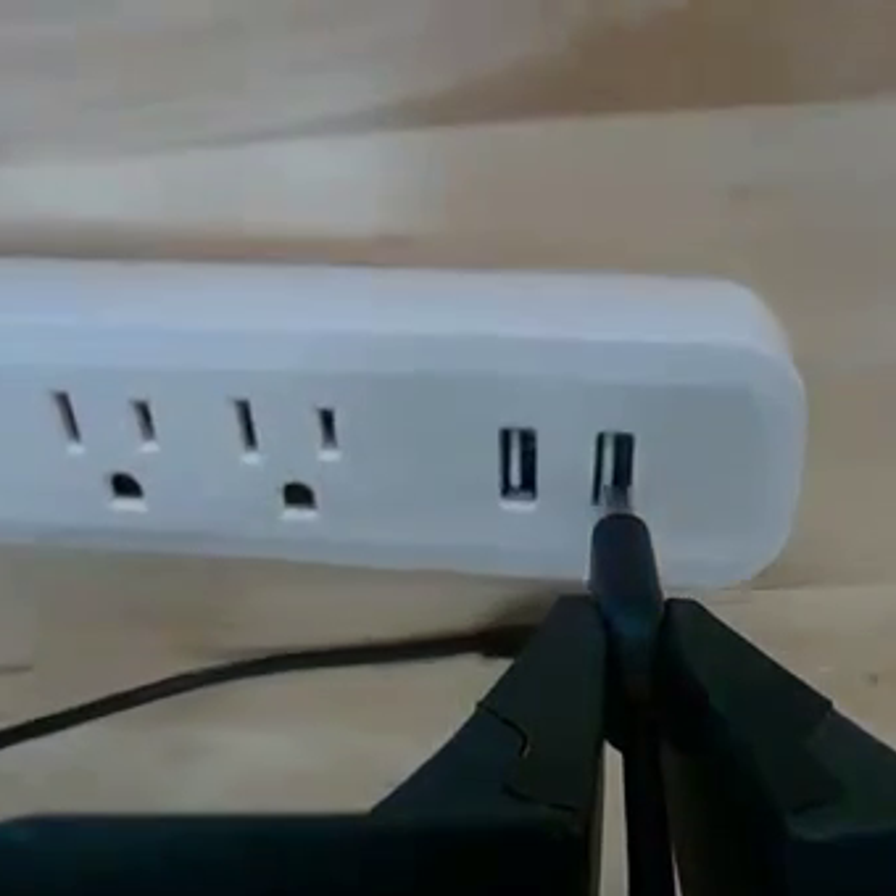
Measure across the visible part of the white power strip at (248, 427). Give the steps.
True size: about 4.7 cm
Edges: (242, 554), (256, 267)
Apparent size = sqrt((256 - 242)^2 + (554 - 267)^2) = 287 px
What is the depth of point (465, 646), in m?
0.18
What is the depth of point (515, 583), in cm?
17.2
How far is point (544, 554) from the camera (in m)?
0.14
